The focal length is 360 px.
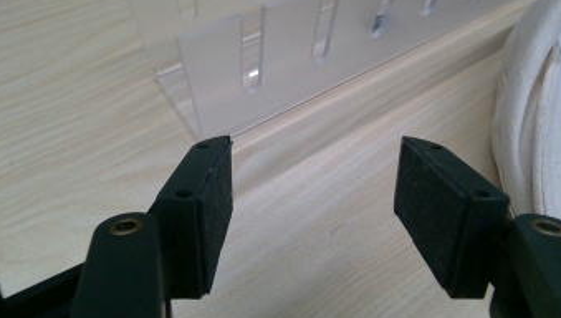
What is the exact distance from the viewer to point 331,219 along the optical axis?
163 millimetres

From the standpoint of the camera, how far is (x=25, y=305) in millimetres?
65

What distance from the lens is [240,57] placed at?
14.7 cm

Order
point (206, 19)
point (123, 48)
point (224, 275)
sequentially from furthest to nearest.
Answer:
point (123, 48)
point (206, 19)
point (224, 275)

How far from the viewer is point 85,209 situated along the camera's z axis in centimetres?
16.4

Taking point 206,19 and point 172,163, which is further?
point 206,19

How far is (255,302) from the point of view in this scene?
14.2cm

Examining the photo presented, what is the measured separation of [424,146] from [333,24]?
0.09m

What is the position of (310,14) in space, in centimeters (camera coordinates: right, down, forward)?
(1.3, -6.1, 15.2)

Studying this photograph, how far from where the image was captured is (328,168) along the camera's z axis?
0.18 metres

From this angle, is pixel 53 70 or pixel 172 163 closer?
pixel 172 163

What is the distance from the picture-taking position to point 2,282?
5.72 inches

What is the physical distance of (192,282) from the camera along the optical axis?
81 mm

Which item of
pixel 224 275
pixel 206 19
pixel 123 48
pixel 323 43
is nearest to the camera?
pixel 224 275

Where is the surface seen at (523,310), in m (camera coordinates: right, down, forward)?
(0.046, 0.028, 0.065)

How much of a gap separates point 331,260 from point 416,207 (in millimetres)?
64

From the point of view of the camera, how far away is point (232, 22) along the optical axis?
13.3 centimetres

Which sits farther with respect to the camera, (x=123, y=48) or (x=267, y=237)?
(x=123, y=48)

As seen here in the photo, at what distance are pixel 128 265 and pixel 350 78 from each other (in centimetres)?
17.2

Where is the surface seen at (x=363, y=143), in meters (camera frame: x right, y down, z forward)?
(0.043, -0.008, 0.187)

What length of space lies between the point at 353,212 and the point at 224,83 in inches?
3.19

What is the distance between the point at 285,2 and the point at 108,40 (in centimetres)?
14.1

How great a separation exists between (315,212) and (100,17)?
7.64 inches
